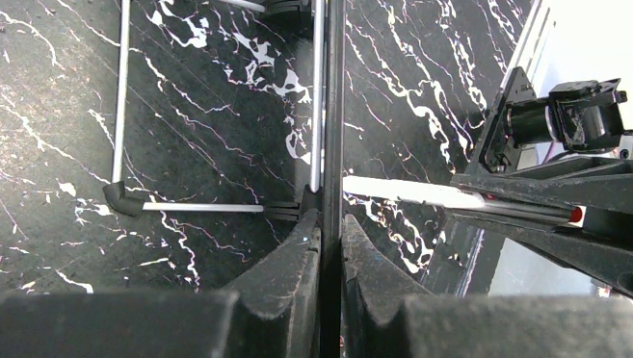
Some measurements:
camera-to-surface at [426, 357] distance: 0.03 m
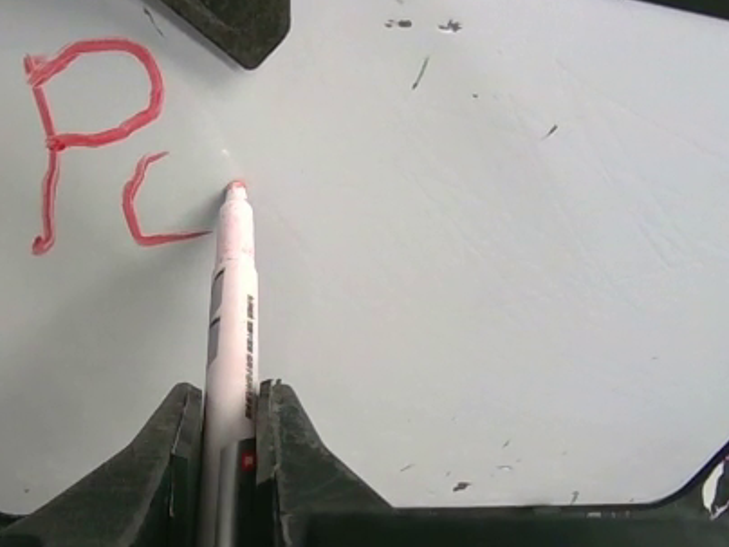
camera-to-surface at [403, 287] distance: 0.23 m
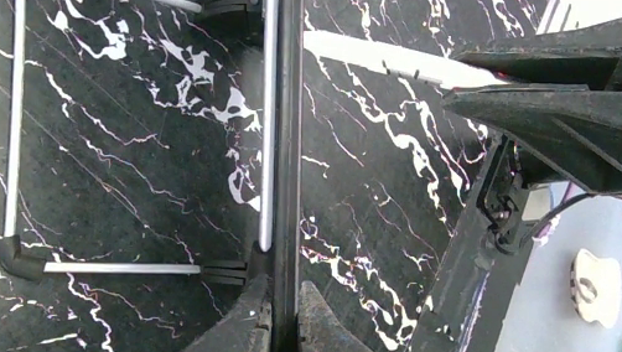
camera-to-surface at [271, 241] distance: 0.12 m
